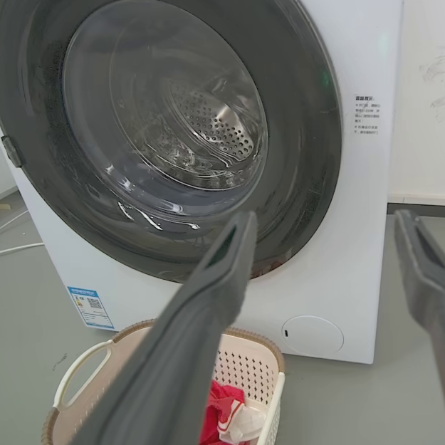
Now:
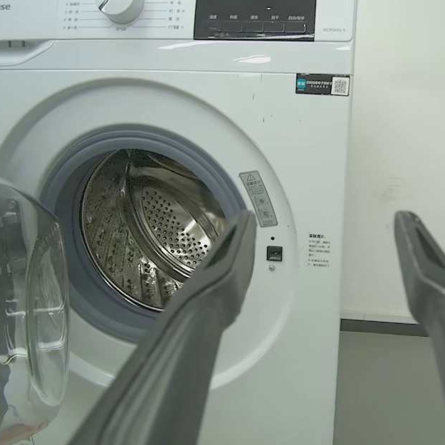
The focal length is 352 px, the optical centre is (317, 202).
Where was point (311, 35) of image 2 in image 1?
out of view
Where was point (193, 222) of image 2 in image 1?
[225, 108]
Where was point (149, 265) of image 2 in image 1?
[186, 150]
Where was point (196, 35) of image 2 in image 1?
out of view
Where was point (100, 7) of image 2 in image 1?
out of view
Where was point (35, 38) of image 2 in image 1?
out of view
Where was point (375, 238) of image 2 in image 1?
[418, 120]
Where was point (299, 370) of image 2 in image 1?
[346, 244]
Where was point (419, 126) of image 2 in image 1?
out of view
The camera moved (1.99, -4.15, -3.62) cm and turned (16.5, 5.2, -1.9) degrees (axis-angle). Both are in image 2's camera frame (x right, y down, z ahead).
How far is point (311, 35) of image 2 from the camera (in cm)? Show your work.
Match in image 1: out of view, so can't triangulate
Depth ≈ 43.1 cm
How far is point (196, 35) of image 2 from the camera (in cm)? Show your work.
Match in image 1: out of view, so can't triangulate
Depth ≈ 44.4 cm
